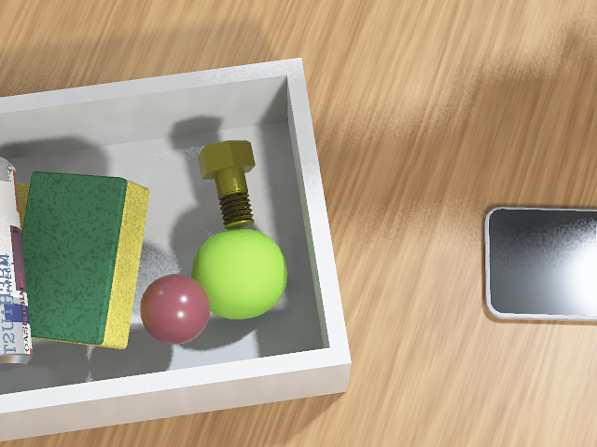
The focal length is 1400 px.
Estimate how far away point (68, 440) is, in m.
0.88
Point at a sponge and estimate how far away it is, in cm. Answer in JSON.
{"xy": [82, 256], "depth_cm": 83.4}
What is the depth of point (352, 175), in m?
0.94
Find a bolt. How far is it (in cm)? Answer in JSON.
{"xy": [229, 179], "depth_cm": 86.8}
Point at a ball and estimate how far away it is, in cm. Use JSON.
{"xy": [174, 309], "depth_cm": 83.3}
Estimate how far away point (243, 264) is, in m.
0.85
